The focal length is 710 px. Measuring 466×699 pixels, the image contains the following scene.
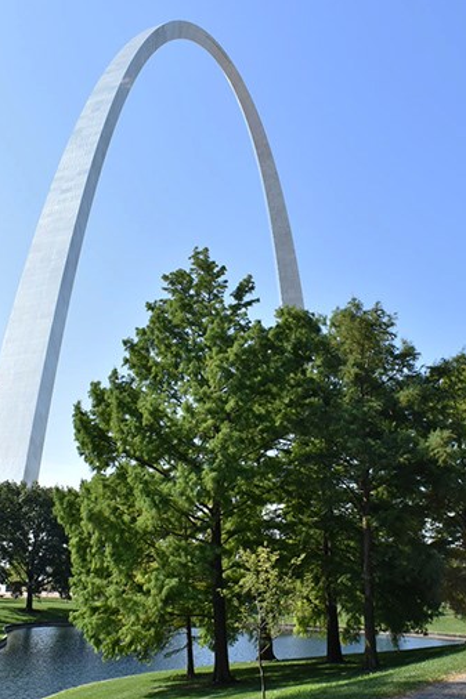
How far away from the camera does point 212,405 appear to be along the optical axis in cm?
1956

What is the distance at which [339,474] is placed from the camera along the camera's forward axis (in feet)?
71.3

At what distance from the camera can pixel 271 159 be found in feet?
184

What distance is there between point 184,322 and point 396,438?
7.52 metres

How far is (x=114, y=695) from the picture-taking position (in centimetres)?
2215

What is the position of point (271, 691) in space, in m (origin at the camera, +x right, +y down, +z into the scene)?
(0.93, 8.23, 16.72)

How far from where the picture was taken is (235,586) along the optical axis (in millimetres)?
21054

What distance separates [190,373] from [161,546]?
16.7 feet

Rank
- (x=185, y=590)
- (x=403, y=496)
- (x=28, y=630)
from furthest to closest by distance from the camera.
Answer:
1. (x=28, y=630)
2. (x=403, y=496)
3. (x=185, y=590)

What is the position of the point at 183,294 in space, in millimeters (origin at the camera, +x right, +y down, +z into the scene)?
(-1613, -1763, 23229)

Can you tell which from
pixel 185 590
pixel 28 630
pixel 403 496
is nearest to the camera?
pixel 185 590

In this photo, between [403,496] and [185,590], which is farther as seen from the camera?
[403,496]

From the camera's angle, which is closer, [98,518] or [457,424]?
[98,518]

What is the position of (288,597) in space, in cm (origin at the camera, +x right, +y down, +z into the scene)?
(144, 648, 1823)

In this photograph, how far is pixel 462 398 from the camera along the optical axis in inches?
1123

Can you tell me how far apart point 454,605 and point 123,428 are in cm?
1260

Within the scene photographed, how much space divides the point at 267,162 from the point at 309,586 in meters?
39.3

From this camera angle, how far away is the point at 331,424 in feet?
69.4

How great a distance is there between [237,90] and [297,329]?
36.9 metres

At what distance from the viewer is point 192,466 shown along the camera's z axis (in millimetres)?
20067

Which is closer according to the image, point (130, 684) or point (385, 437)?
point (385, 437)

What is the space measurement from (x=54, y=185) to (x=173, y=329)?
20.8m

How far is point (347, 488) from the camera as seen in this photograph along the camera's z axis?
22.4 m
